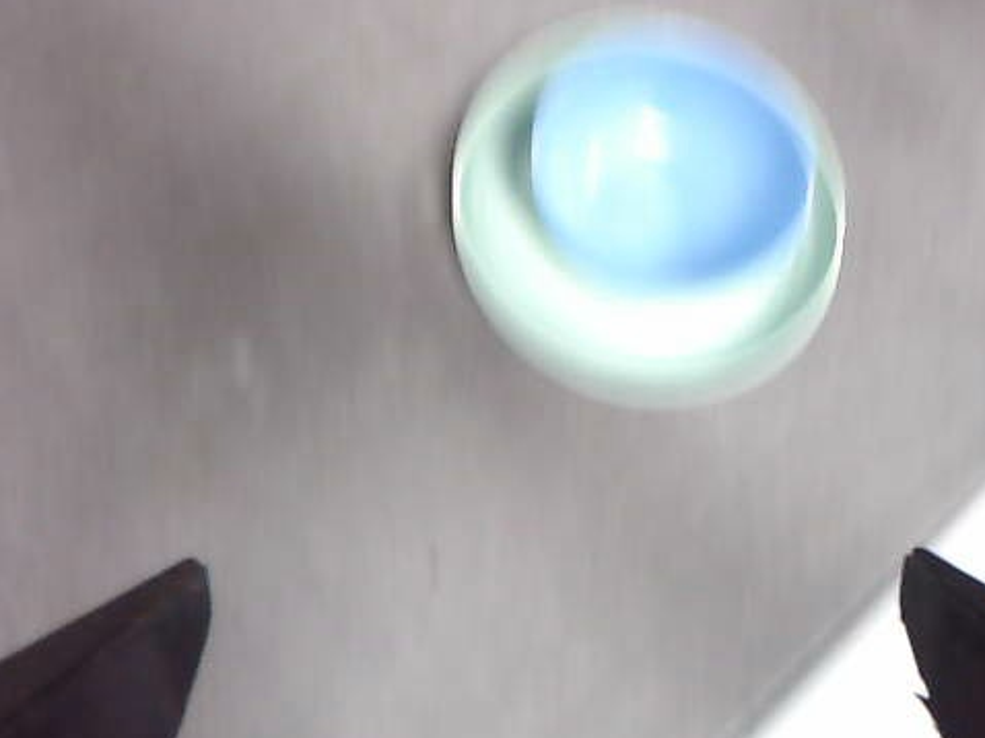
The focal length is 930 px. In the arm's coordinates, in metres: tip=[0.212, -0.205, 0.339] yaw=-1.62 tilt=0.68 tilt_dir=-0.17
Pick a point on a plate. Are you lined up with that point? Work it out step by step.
Plate: pixel (565, 302)
Spot straight below the gripper: (498, 640)
Offset right in the image ≈ 0.031 m
Offset up in the image ≈ 0.161 m
Image right, in the arm's axes = (cos(yaw), sin(yaw)) = (cos(-1.62), sin(-1.62)) = (-0.049, -0.999)
Image up, in the arm's axes = (-sin(yaw), cos(yaw)) = (0.999, -0.049)
Move = offset right * image right + offset up * image up = 0.031 * (-0.049, -0.999) + 0.161 * (0.999, -0.049) = (0.159, -0.039) m
New position = tip + move = (0.212, -0.205) + (0.159, -0.039) = (0.371, -0.244) m
Distance to move = sqrt(0.159^2 + (-0.039)^2) = 0.164 m
Lined up (within 0.02 m)? 0.164 >= 0.02, so no
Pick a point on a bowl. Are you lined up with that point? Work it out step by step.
Bowl: pixel (668, 159)
Spot straight below the gripper: (498, 640)
Offset right in the image ≈ 0.086 m
Offset up in the image ≈ 0.241 m
Image right, in the arm's axes = (cos(yaw), sin(yaw)) = (cos(-1.62), sin(-1.62)) = (-0.049, -0.999)
Image up, in the arm's axes = (-sin(yaw), cos(yaw)) = (0.999, -0.049)
Move = offset right * image right + offset up * image up = 0.086 * (-0.049, -0.999) + 0.241 * (0.999, -0.049) = (0.237, -0.098) m
New position = tip + move = (0.212, -0.205) + (0.237, -0.098) = (0.449, -0.303) m
Distance to move = sqrt(0.237^2 + (-0.098)^2) = 0.256 m
Lined up (within 0.02 m)? 0.256 >= 0.02, so no
